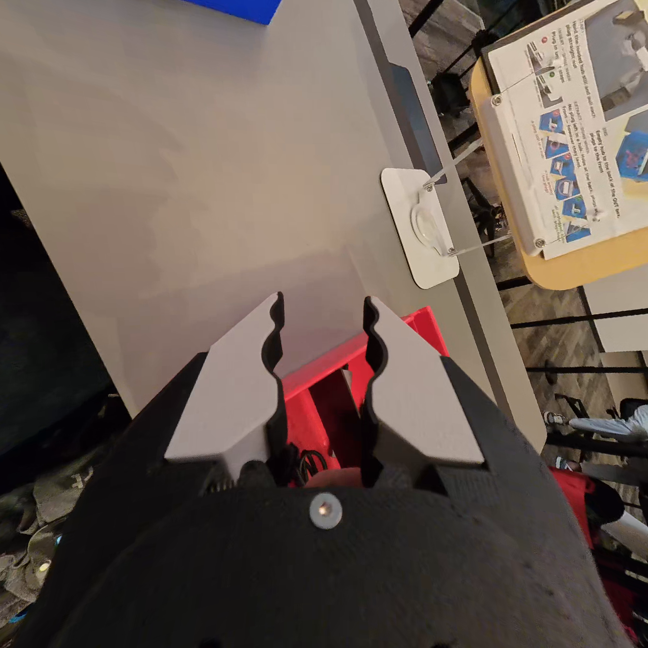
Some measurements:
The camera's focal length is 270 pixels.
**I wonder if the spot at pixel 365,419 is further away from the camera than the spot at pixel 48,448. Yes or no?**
no

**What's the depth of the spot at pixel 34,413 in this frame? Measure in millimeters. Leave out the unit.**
256

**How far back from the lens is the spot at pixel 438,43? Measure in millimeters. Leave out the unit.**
2360

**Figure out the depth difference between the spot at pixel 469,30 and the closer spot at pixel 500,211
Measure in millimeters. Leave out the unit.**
960

